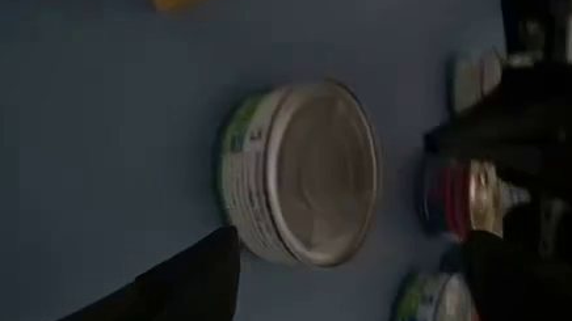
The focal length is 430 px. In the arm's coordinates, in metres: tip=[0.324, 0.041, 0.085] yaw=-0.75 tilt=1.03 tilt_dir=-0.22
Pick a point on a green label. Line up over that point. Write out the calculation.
Green label: pixel (240, 129)
Spot straight below the gripper: (145, 240)
Gap right in the picture ~ 0.032 m
Gap up in the picture ~ 0.046 m
Picture right, in the arm's axes = (cos(yaw), sin(yaw)) = (cos(-0.75), sin(-0.75)) = (0.732, -0.682)
Picture up, in the arm's axes = (-sin(yaw), cos(yaw)) = (0.682, 0.732)
Move = gap right * picture right + gap up * picture up = 0.032 * (0.732, -0.682) + 0.046 * (0.682, 0.732) = (0.055, 0.012) m
Goal = tip + move = (0.324, 0.041) + (0.055, 0.012) = (0.379, 0.053) m
Distance to move = sqrt(0.055**2 + 0.012**2) = 0.056 m
Lined up before moving (within 0.02 m)? 0.056 >= 0.02, so no
